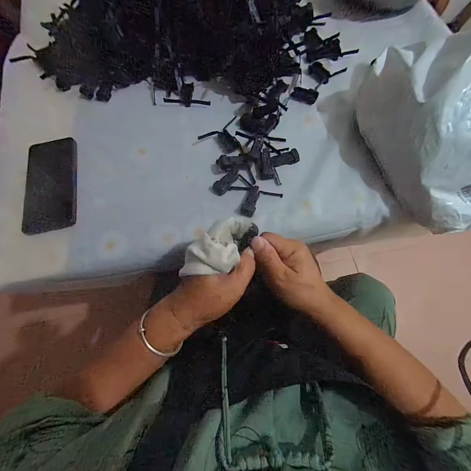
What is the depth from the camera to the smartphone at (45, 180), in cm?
36.5
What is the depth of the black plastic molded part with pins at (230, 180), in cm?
36.6
